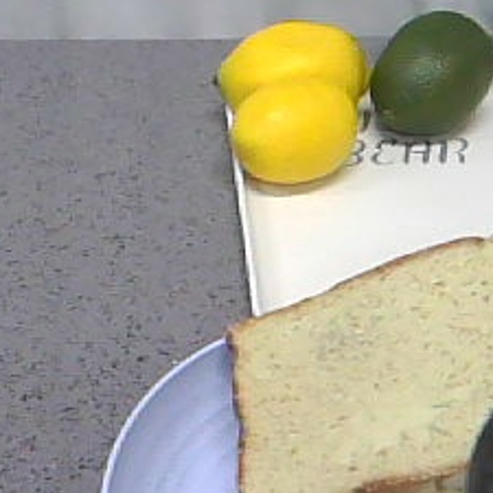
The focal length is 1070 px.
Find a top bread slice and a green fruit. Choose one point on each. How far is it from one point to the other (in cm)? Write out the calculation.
Top bread slice: at (369, 382), depth ≈ 39.1 cm
Green fruit: at (432, 75), depth ≈ 61.3 cm
Difference across the image ≈ 17.4 cm
Depth difference = 61.3 - 39.1 = 22.2 cm
Distance = √(difference across the image² + depth difference²) = √(17.4² + 22.2²) = 28.2 cm
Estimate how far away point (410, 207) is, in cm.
58.9
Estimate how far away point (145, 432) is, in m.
0.420
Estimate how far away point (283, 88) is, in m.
0.588
